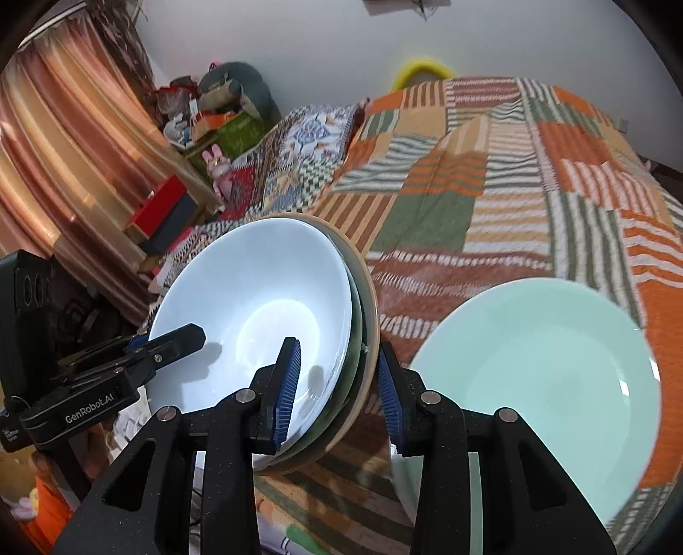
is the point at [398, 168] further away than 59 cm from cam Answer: No
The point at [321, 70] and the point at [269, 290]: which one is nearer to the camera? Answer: The point at [269, 290]
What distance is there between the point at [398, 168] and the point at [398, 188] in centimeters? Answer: 5.8 cm
